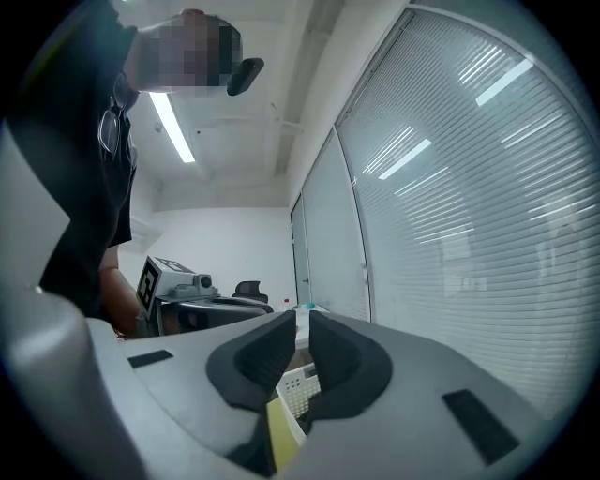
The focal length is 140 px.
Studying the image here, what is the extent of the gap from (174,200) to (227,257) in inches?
73.61

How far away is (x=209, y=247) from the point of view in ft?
8.18

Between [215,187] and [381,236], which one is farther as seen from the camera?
[215,187]

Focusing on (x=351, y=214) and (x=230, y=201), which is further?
(x=230, y=201)

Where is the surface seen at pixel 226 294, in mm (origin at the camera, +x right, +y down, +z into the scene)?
(-1373, 1014, 2372)

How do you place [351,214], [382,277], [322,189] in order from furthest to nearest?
1. [322,189]
2. [351,214]
3. [382,277]

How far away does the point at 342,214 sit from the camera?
1.05m

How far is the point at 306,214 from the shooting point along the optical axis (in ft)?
6.24

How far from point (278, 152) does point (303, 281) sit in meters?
2.52

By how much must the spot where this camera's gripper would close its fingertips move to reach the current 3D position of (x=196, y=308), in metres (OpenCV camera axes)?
(-0.098, 0.016, 0.009)

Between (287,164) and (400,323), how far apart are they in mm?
3316

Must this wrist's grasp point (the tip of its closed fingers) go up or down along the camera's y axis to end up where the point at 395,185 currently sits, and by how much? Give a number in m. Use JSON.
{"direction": "up", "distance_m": 0.321}

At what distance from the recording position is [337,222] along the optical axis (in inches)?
43.95

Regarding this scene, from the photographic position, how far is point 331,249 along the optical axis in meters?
1.24

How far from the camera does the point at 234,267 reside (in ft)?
8.26

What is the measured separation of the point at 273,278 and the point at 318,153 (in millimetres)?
2200

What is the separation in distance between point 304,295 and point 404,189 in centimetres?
200.9

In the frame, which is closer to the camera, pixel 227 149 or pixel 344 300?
pixel 344 300

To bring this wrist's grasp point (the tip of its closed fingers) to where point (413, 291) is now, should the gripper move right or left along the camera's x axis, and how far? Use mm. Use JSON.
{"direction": "right", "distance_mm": 507}

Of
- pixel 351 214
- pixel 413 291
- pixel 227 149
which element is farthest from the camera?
pixel 227 149

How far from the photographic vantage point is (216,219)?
262.3 centimetres

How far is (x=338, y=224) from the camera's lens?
1.11 m

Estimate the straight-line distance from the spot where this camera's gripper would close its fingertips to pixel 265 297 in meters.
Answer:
1.45

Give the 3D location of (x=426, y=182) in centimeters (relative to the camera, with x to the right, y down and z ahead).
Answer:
(50.2, -23.2, 43.1)

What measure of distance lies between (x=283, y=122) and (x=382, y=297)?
7.758 ft

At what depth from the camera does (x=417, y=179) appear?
1.525ft

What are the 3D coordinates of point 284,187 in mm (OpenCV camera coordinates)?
(-350, -1178, 3050)
